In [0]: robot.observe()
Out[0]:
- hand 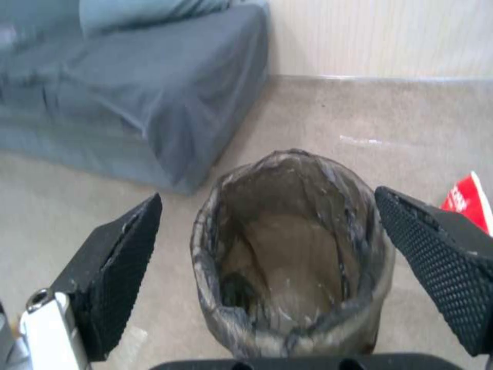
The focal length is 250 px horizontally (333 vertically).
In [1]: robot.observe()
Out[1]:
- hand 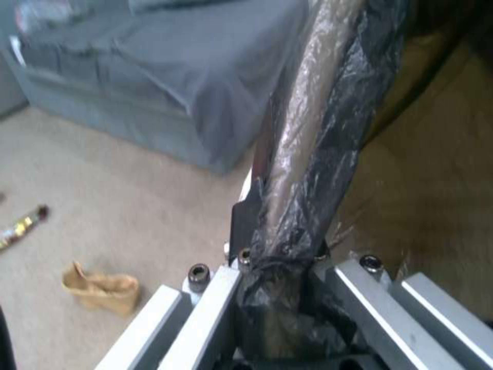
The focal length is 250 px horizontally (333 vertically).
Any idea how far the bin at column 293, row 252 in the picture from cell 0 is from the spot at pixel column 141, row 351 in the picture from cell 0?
35.1 centimetres.

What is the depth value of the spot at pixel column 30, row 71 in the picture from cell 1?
117.4 centimetres.

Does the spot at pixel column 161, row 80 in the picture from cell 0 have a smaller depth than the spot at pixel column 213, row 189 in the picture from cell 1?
Yes.

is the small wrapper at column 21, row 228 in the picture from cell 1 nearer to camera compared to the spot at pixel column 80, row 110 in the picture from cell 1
Yes.

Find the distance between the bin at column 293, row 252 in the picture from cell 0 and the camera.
50.5 centimetres.

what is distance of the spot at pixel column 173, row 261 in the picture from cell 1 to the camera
66.2 centimetres.

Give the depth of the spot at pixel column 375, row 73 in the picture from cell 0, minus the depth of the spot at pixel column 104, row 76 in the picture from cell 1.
33.2 centimetres.

